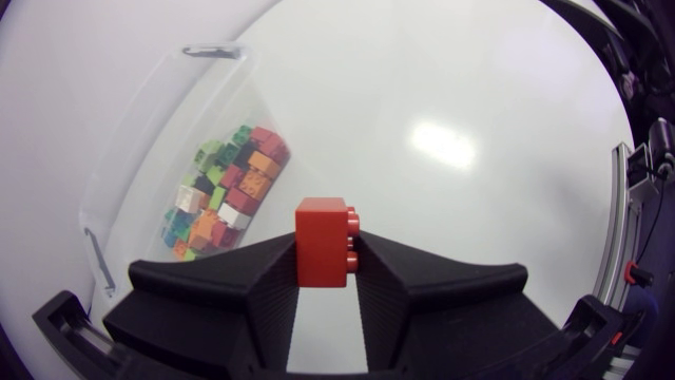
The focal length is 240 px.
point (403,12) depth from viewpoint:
408 millimeters
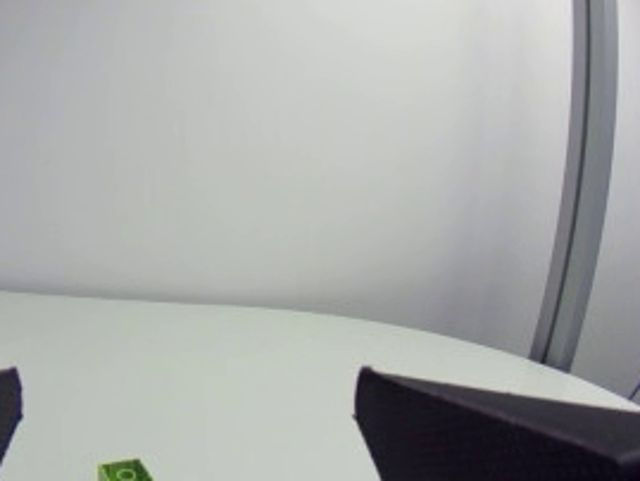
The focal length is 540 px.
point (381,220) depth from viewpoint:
866 millimeters
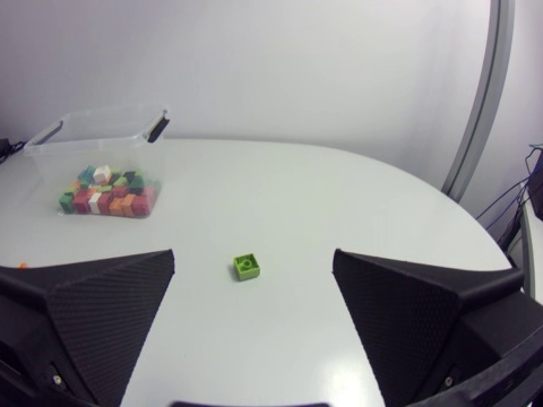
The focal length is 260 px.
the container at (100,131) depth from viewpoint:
479 millimeters
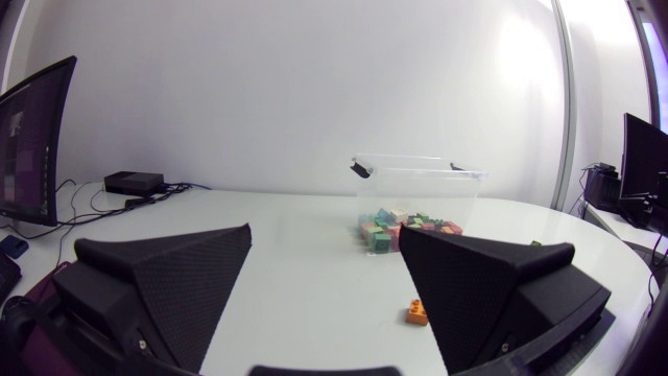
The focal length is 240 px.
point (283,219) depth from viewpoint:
590 millimeters
